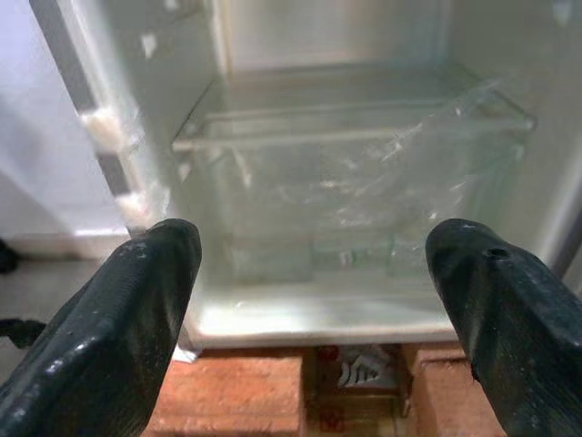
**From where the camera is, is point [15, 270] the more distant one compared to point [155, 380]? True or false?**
True

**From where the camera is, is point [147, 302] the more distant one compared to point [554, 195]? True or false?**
False

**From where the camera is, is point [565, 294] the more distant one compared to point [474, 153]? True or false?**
False

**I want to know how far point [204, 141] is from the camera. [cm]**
40.0 cm

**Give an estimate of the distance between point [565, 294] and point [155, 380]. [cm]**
7.7 cm

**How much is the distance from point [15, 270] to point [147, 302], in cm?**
109.9 cm

